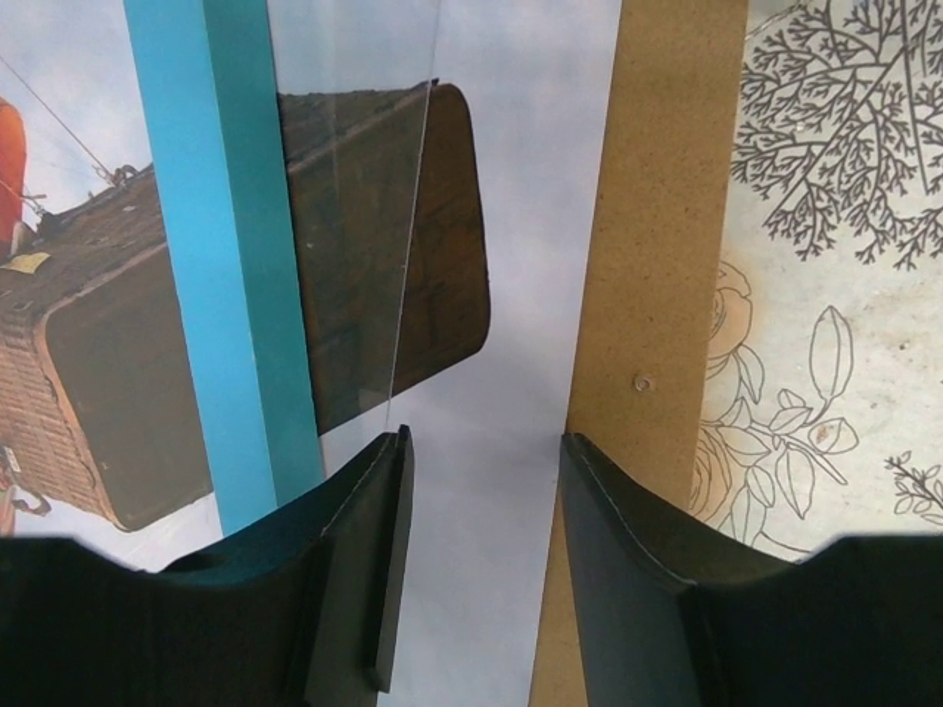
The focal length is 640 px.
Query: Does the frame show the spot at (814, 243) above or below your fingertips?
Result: Above
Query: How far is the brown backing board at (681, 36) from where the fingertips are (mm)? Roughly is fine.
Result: Approx. 94 mm
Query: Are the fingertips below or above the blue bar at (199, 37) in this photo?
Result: Below
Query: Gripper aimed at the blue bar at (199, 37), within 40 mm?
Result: No
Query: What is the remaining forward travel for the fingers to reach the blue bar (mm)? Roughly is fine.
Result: Approx. 51 mm
